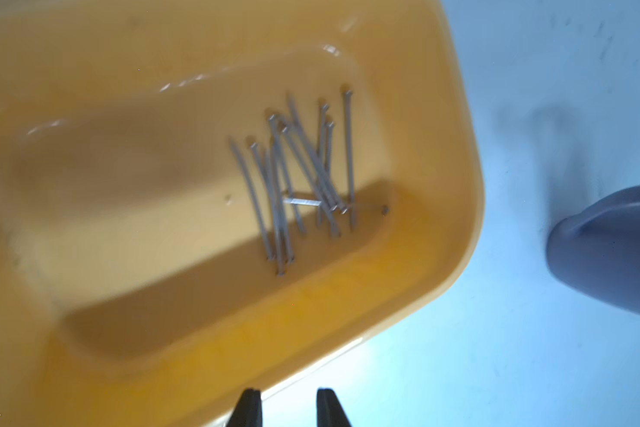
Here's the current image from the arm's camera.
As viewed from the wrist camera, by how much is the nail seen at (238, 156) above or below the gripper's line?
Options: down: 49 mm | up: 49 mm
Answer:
up: 49 mm
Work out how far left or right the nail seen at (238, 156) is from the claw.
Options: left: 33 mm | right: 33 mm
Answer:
left: 33 mm
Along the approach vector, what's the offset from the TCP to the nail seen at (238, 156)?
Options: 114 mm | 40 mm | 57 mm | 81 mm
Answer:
114 mm
